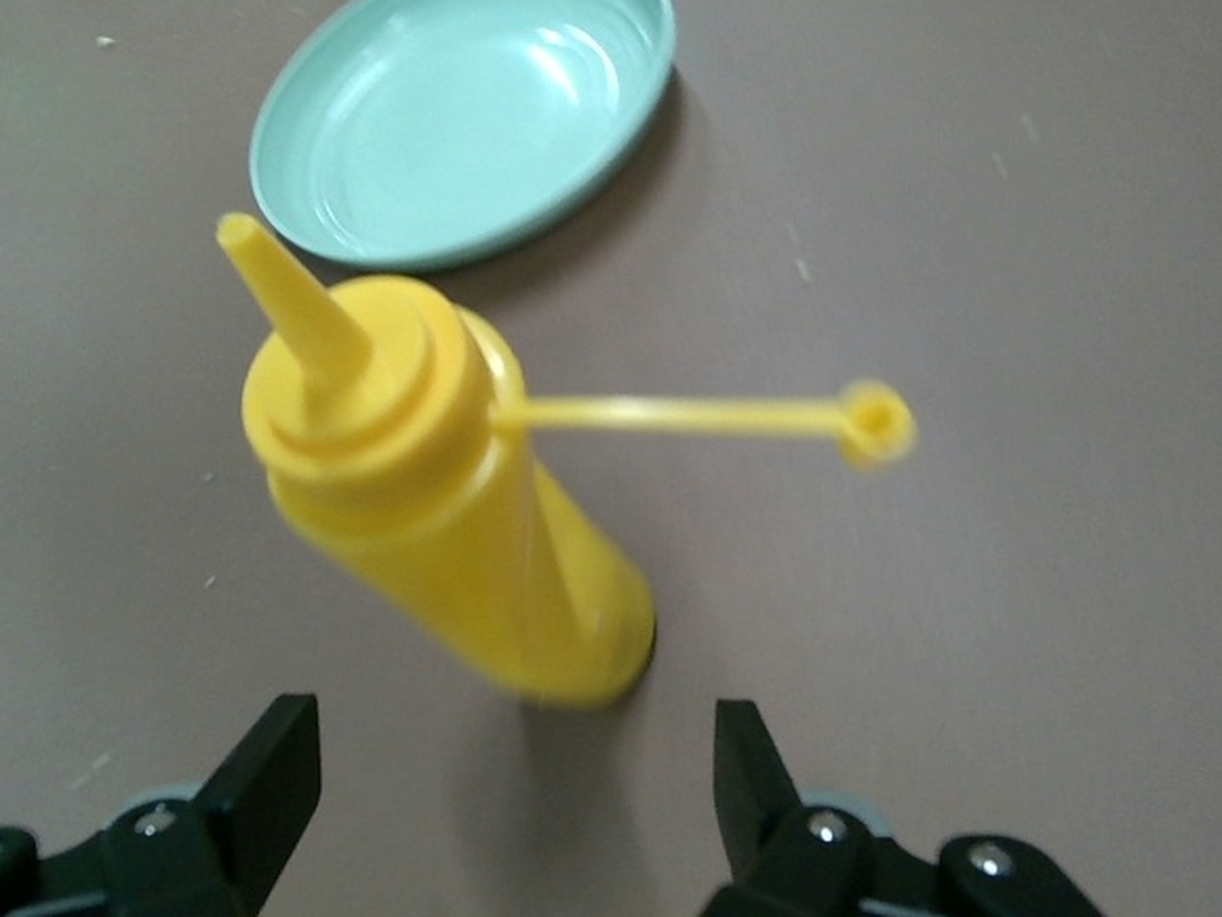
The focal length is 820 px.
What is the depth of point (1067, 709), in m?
0.200
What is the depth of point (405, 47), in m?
0.410
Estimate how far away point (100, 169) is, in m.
0.454
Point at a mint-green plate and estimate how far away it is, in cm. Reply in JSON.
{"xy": [479, 89], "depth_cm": 37.9}
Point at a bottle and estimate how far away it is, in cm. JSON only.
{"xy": [376, 391], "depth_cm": 11.4}
